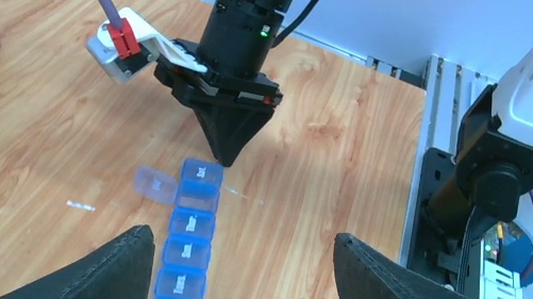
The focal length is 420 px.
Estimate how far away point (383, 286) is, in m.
0.095
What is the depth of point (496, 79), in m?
0.631
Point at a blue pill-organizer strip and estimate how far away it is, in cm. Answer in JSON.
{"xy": [186, 253], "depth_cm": 34.6}
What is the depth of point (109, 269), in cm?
10.5
